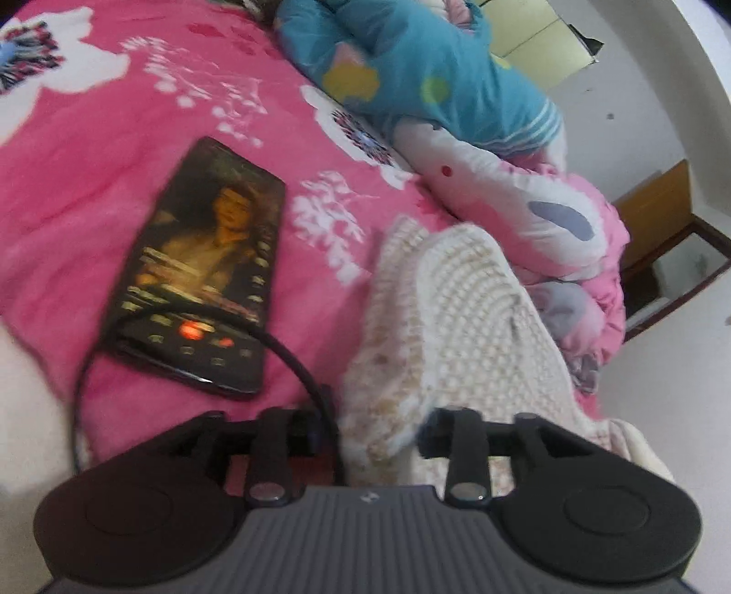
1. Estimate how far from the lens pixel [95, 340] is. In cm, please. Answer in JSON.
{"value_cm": 9.8}
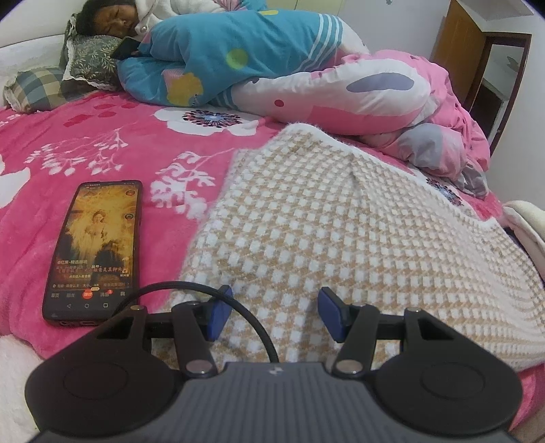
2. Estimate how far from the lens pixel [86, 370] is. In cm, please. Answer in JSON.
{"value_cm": 4.8}
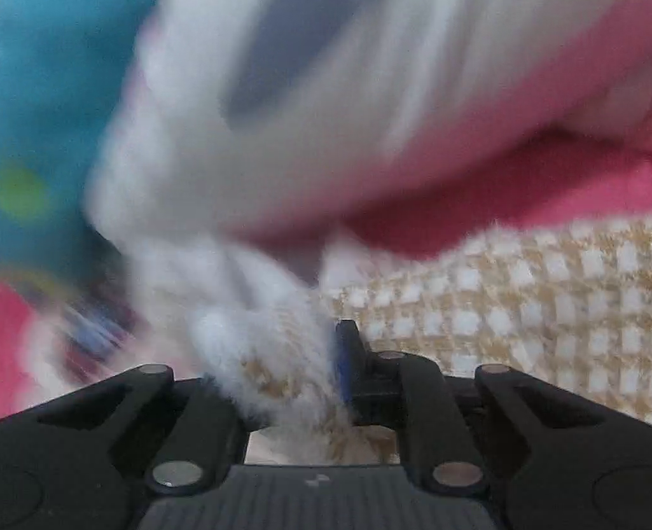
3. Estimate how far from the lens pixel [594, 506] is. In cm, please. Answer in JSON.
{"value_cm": 5.0}
